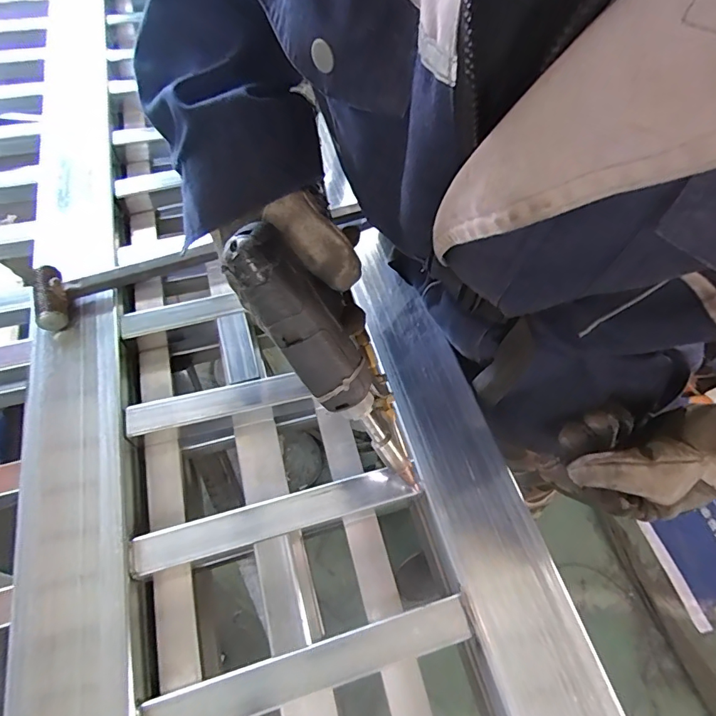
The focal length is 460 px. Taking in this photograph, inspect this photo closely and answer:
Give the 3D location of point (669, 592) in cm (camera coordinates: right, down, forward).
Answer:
(75.0, 56.4, 109.8)

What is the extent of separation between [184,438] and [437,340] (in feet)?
0.883

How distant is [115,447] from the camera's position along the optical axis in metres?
0.391

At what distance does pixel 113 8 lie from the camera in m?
0.810

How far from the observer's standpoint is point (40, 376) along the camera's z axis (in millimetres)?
429

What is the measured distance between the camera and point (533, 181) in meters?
0.164

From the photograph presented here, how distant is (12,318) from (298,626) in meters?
0.462

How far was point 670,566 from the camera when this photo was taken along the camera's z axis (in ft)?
3.705

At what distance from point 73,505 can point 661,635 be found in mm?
1250

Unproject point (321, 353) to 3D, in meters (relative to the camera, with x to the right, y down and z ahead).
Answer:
(-0.024, -0.003, 0.299)

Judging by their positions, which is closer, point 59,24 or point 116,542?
point 116,542

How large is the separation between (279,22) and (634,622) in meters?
1.331

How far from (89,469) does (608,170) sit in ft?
1.643

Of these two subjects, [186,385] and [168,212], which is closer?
[186,385]

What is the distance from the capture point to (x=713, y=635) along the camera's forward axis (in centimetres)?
105.9

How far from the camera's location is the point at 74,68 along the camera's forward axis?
2.779 ft

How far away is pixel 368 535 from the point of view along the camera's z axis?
0.399 m

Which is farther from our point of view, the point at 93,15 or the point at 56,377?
the point at 93,15

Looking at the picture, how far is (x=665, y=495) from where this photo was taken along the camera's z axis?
35.5cm

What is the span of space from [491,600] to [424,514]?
0.292 feet

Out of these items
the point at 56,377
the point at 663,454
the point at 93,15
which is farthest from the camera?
the point at 93,15

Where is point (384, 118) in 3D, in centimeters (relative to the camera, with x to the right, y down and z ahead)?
(1.3, -11.5, 21.9)

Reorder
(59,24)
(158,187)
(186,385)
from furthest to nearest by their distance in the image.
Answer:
(59,24), (158,187), (186,385)
